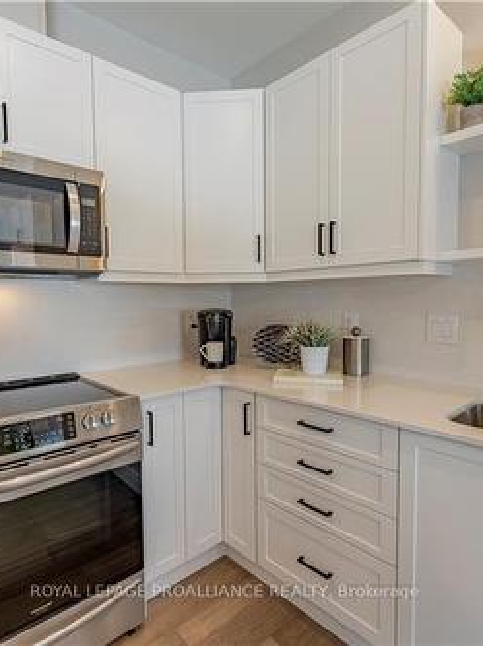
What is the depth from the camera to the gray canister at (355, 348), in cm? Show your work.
Edges: (355, 325), (355, 377)
Real size across the view ≈ 24.6 cm
Size in the image = 377 - 325 = 52 px
Focal length ≈ 400 px
Distance = focal length · real size / size in the image = 400 · 24.6 / 52 = 189.2 cm
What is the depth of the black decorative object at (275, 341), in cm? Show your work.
Edges: (252, 347), (297, 347)
Real size across the view ≈ 25.6 cm
Size in the image = 297 - 252 = 45 px
Distance = focal length · real size / size in the image = 400 · 25.6 / 45 = 227.6 cm
